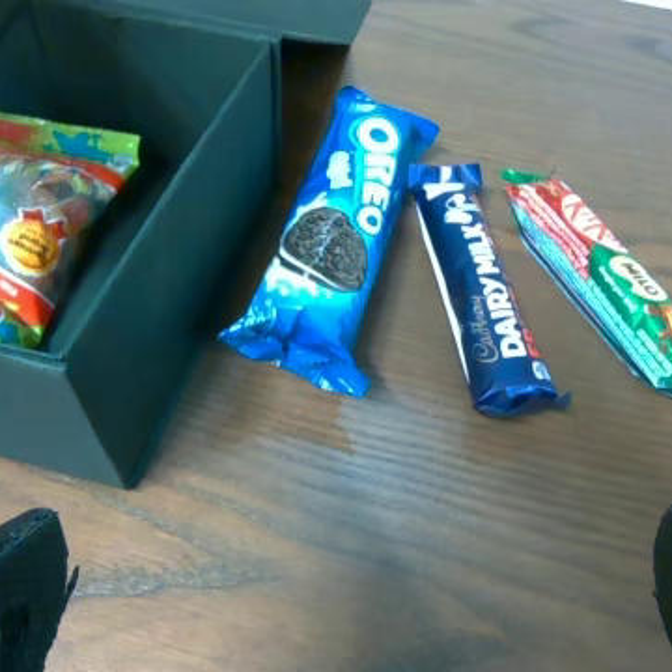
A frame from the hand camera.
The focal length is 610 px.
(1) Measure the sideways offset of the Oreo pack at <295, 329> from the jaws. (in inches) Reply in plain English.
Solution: The side-to-side move that centers the gripper on the Oreo pack at <295, 329> is 0.8in to the left.
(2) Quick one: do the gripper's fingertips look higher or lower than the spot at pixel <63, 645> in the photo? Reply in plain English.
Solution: In the photo, the gripper's fingertips appear higher than the spot at pixel <63, 645>.
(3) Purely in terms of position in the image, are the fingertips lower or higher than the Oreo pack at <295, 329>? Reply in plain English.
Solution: In the image, the fingertips appear lower than the Oreo pack at <295, 329>.
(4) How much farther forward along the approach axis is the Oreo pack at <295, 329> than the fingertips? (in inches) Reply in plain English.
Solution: Only counting the approach direction, the Oreo pack at <295, 329> is forward of the fingertip plane by 5.1in.
